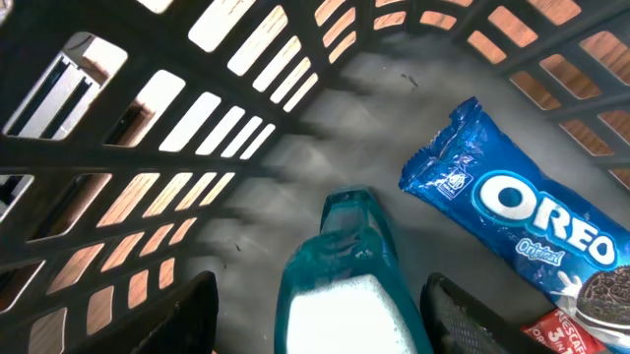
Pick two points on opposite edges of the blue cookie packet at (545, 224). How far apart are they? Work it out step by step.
Actual span ≈ 5.2 cm
Opposite edges: (510, 264), (574, 192)
Span in the image = √((574 − 510)² + (264 − 192)²) = 96 px
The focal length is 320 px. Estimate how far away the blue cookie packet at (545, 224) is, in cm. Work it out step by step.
Distance = focal length × actual span ÷ span in the image = 320 × 5.2 ÷ 96 = 17.3 cm
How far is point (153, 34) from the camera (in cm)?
6.8
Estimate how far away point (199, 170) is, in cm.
14.0
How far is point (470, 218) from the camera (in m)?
0.170
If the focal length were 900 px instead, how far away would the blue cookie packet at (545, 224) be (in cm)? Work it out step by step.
Distance = focal length × actual span ÷ span in the image = 900 × 5.2 ÷ 96 = 48.8 cm
